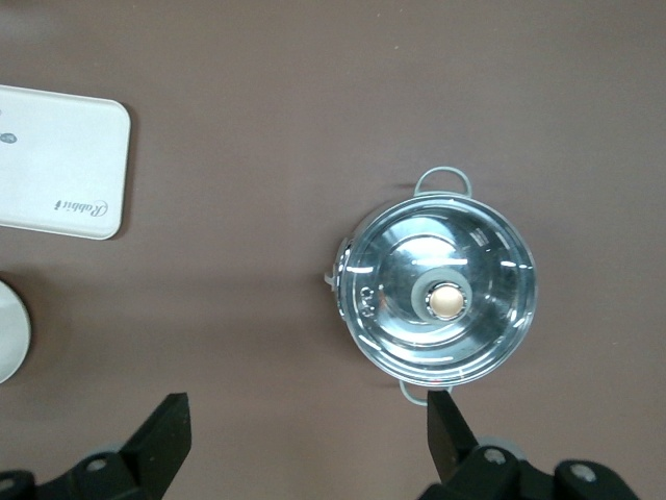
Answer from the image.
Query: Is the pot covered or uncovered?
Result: Covered
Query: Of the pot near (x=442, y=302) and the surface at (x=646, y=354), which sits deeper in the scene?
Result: The surface at (x=646, y=354).
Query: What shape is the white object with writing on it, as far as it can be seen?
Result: Rectangular with rounded corners
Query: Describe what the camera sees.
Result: A pot with a clear lid and looped handles sits on a plain brown surface. Two white objects are partly in view at the left edge, one of them with writing on it. Black gripper fingers reach in from the bottom.
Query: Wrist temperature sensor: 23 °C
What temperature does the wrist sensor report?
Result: 23 °C
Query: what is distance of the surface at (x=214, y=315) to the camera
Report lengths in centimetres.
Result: 64.9 centimetres.
